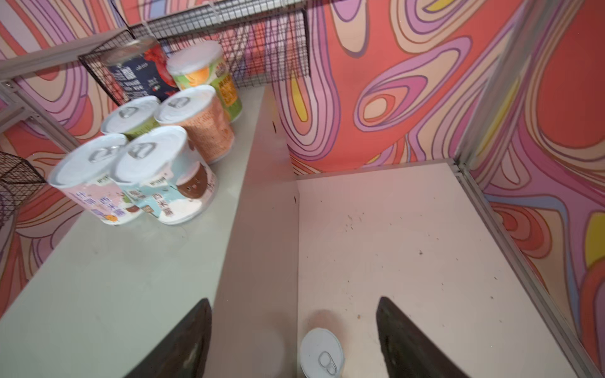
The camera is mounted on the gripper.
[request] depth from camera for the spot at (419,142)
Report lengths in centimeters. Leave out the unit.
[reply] 63.2
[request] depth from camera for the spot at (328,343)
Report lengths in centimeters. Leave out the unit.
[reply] 37.0
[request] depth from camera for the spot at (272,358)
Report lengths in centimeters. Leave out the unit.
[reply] 27.2
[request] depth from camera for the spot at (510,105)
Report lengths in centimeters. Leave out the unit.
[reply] 47.9
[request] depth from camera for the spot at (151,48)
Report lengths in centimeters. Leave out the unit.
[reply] 27.5
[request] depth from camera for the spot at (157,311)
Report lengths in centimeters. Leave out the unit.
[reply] 16.7
